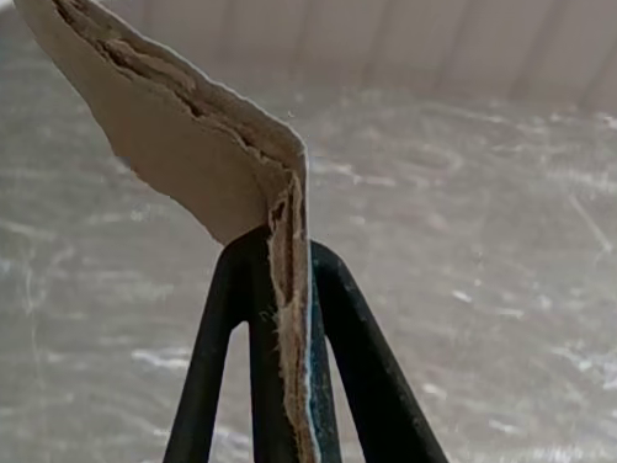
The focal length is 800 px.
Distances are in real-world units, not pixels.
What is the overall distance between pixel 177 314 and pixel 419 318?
17.6cm

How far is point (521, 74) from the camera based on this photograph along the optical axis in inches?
34.12

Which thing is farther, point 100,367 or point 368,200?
point 368,200

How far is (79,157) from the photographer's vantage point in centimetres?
62.6

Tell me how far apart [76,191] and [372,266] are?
0.230 m

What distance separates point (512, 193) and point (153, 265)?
349mm

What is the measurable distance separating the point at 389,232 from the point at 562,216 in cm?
17.6

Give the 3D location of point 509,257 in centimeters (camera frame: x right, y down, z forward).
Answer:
(15.7, 2.3, 66.7)

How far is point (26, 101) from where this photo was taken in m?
0.664

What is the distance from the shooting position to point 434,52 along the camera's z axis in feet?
2.715

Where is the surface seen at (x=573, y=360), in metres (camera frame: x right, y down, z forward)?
(0.186, 0.094, 0.593)

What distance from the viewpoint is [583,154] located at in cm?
82.9

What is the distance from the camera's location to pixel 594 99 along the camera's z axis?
0.907 m

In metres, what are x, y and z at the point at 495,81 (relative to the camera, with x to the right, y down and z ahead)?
(0.187, -0.151, 0.867)

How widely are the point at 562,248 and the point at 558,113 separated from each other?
0.767ft

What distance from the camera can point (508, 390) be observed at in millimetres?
553

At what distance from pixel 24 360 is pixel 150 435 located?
3.54 inches

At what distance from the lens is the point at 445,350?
56.8 cm

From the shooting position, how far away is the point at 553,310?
0.629 metres

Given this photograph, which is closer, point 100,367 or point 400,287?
point 100,367
